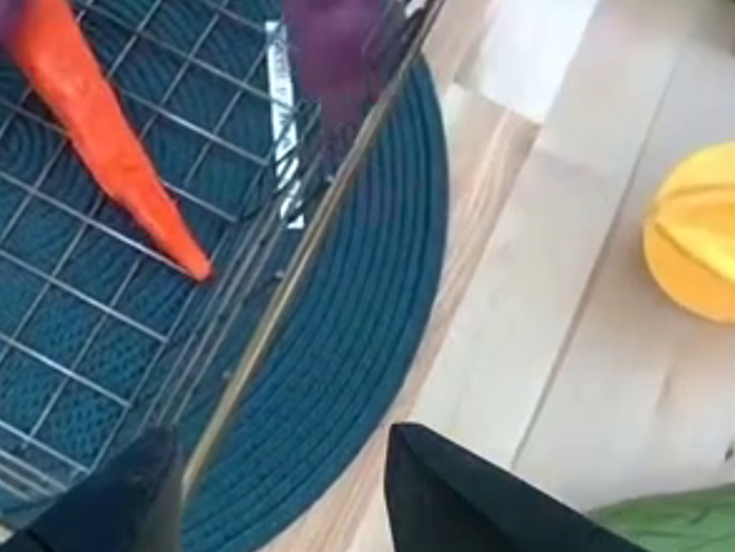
how far is the surface at (447, 257) from the basket @ (26, 262) in real life
0.172 m
Give an estimate of the distance between the surface at (96, 94) and the surface at (161, 199).
0.047 m
How far apart are the surface at (334, 437) and the surface at (297, 307) in real space, point to point?
0.053 m
